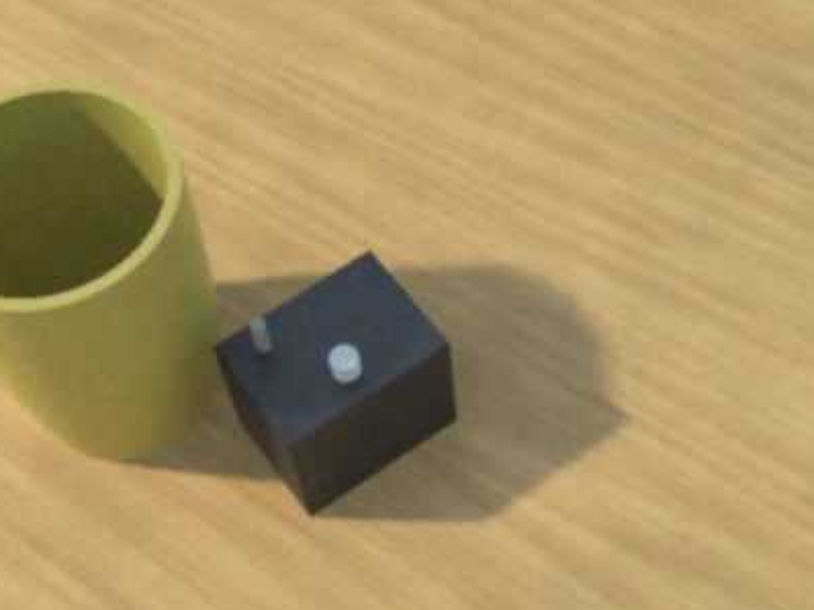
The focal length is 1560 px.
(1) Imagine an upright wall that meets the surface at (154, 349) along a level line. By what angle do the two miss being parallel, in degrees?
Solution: 2
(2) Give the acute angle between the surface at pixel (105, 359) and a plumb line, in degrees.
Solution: 2
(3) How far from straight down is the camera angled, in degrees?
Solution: 32
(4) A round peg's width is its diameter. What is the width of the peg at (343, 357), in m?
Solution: 0.01
